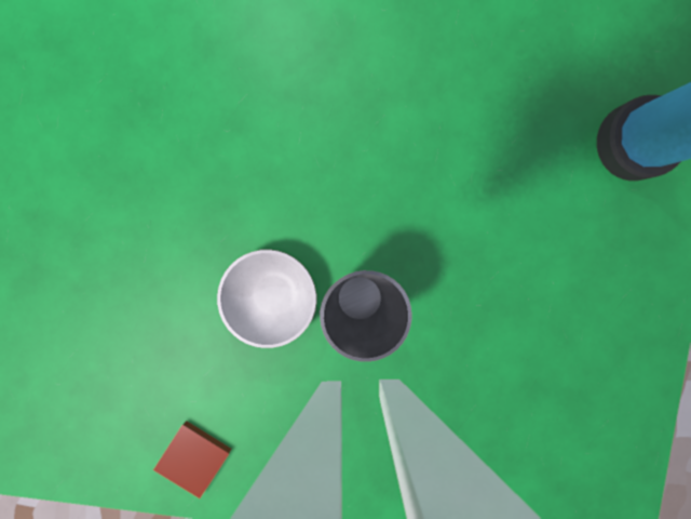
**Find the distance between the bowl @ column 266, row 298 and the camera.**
The bowl @ column 266, row 298 sits about 0.336 meters away.

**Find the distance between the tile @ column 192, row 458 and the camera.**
The tile @ column 192, row 458 sits about 0.337 meters away.

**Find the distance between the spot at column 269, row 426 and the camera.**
The spot at column 269, row 426 sits about 0.345 meters away.

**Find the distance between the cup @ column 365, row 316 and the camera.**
The cup @ column 365, row 316 sits about 0.337 meters away.

